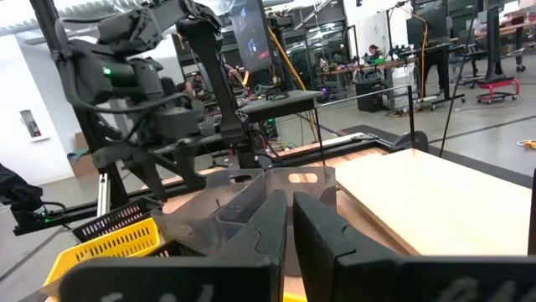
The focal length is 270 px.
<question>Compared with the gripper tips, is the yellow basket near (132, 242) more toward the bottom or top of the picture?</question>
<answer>The yellow basket near (132, 242) is closer to the bottom edge than the gripper tips.</answer>
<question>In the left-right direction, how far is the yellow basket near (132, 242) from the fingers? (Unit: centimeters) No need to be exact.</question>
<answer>I'd say 22 centimeters left.</answer>
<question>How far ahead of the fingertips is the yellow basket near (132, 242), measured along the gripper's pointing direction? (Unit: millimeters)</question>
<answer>252 millimeters forward.</answer>
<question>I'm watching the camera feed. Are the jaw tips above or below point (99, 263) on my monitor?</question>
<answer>In the frame, the jaw tips are above point (99, 263).</answer>
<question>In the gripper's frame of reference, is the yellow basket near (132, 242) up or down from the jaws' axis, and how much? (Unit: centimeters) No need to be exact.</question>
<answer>You'd move 23 centimeters down.</answer>
